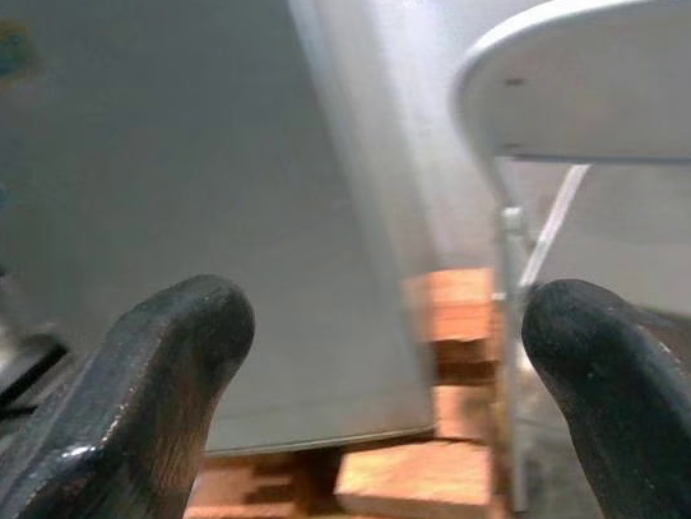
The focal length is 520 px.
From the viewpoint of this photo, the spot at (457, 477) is 72.6 centimeters away.
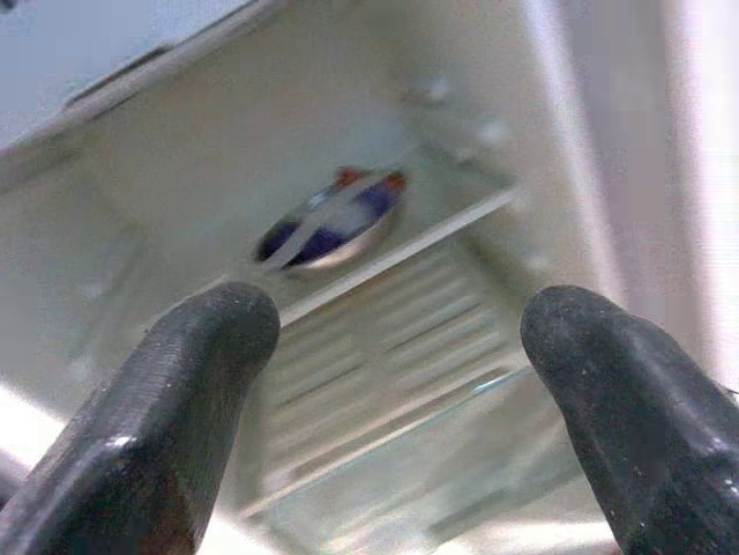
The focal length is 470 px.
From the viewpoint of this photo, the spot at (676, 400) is 6.1 centimeters away.
